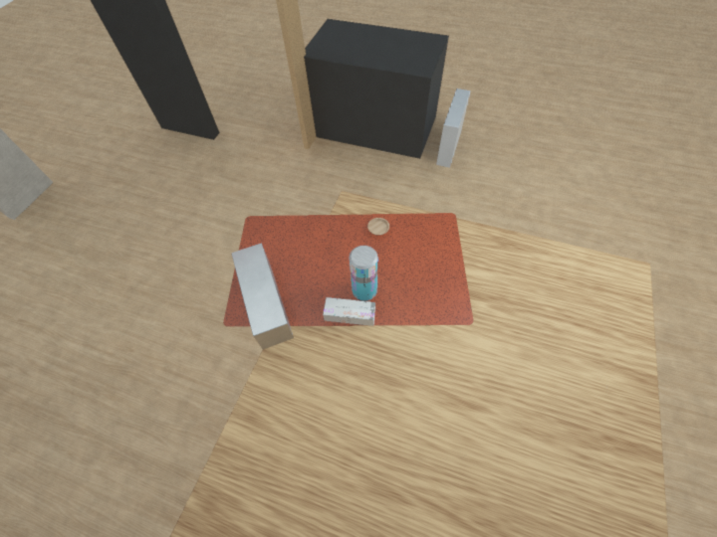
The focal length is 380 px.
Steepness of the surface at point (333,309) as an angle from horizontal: 1 degree
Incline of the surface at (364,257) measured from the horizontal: 0 degrees
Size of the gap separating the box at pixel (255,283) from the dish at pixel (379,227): 24.0cm
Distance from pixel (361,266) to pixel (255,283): 22.0cm
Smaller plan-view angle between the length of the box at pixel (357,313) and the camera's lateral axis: 7 degrees
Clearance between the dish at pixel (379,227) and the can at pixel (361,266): 12.1cm
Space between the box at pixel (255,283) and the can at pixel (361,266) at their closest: 14.5cm
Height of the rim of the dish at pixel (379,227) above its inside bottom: 0.6cm
